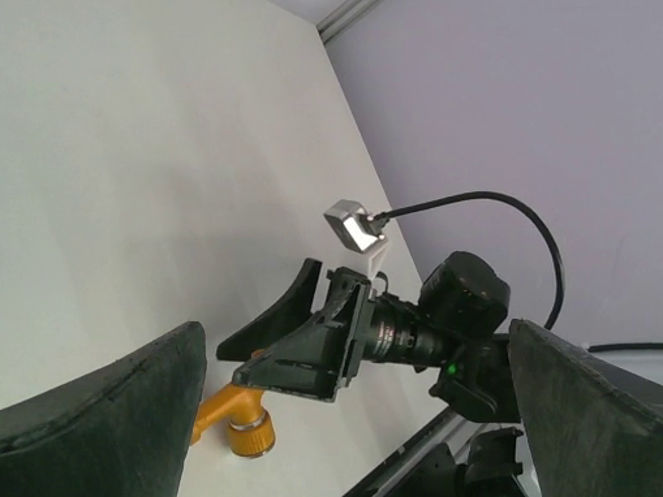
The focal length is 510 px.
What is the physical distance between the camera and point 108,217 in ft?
1.45

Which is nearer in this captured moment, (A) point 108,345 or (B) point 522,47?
(A) point 108,345

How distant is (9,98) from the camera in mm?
421

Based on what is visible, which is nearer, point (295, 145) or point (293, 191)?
point (293, 191)

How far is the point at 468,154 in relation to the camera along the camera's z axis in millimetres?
857

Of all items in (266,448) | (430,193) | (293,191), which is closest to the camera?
(266,448)

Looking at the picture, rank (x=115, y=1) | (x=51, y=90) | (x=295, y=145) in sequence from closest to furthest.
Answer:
(x=51, y=90)
(x=115, y=1)
(x=295, y=145)

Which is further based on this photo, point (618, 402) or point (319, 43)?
point (319, 43)

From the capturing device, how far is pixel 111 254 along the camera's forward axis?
1.411ft

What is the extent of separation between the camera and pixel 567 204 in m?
0.77

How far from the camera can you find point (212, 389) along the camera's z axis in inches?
17.66

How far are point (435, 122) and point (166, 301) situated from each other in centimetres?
60.8

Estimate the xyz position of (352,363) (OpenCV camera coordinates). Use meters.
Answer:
(0.017, 0.092, 0.399)

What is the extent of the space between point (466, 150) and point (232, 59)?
40.8 centimetres

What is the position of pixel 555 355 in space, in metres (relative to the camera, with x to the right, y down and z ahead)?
(0.051, 0.024, 0.111)

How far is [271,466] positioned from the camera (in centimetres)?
46.0

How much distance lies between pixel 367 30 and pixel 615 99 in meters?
0.45

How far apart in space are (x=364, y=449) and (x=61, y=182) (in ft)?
1.33

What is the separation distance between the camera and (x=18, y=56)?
1.458 feet

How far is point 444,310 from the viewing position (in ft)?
1.38

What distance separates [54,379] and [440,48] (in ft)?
2.55

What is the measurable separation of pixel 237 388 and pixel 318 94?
0.57 m

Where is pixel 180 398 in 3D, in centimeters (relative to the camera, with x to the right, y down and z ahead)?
(-3.8, 3.8, 12.8)
